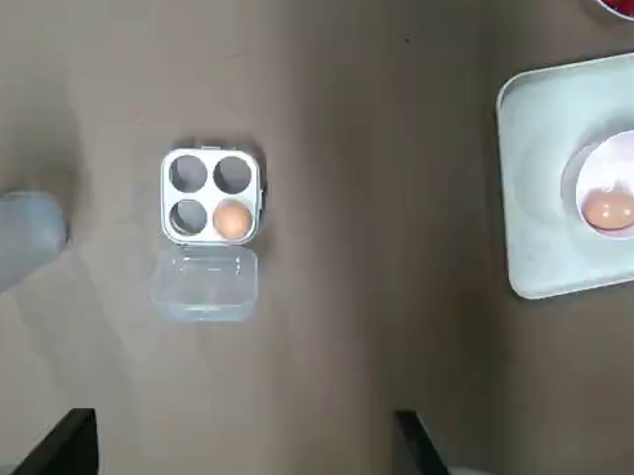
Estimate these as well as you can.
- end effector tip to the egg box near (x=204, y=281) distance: 361 mm
